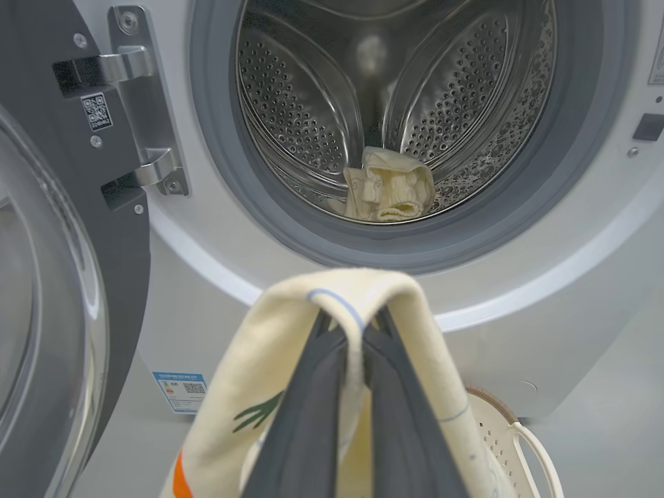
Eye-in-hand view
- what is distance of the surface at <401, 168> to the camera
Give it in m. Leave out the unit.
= 0.413
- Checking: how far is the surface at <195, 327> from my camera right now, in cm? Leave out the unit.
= 37.3
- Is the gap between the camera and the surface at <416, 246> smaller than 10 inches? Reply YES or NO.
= NO
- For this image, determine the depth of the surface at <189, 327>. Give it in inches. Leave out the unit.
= 14.7
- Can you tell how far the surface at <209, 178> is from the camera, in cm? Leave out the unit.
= 27.8
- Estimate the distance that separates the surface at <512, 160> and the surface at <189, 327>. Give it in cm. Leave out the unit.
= 38.8
